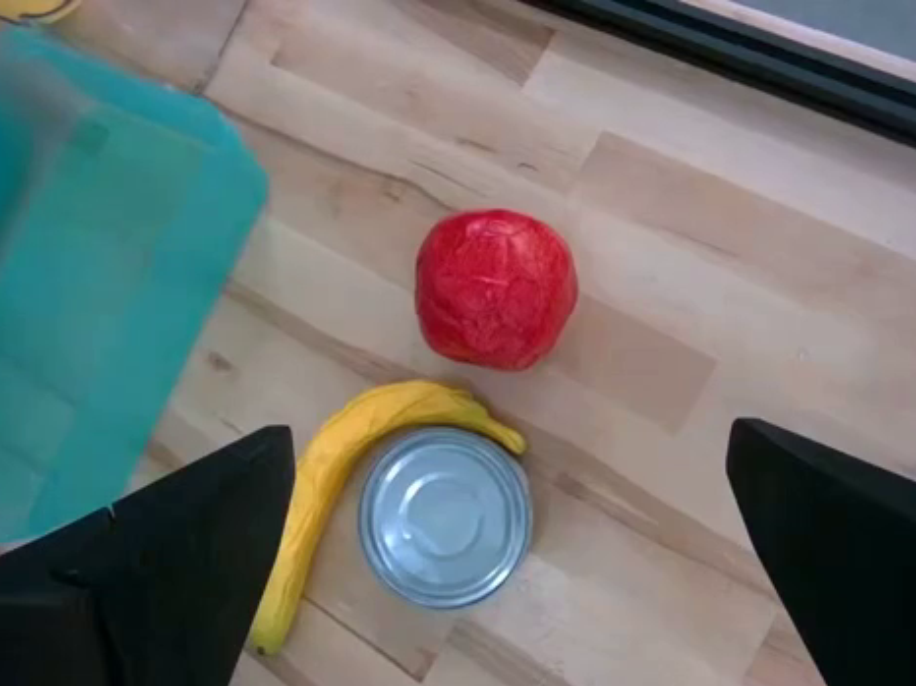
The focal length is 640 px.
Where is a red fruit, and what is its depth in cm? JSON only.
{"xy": [498, 284], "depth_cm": 27.6}
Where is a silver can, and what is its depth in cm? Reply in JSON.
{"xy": [445, 498], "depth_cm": 31.3}
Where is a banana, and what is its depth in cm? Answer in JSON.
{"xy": [405, 403], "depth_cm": 32.4}
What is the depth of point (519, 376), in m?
0.344
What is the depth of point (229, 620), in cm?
8.3
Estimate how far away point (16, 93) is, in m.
0.415
